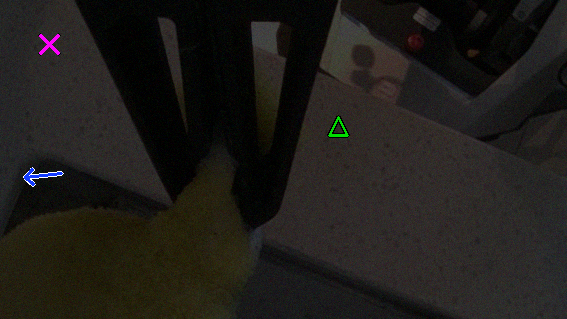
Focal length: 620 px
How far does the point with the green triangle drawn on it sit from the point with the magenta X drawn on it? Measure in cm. Approx. 16.8 cm
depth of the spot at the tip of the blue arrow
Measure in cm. Approx. 34.3 cm
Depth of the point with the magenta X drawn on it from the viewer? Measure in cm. Approx. 34.3 cm
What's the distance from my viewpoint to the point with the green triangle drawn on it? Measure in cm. Approx. 35.5 cm
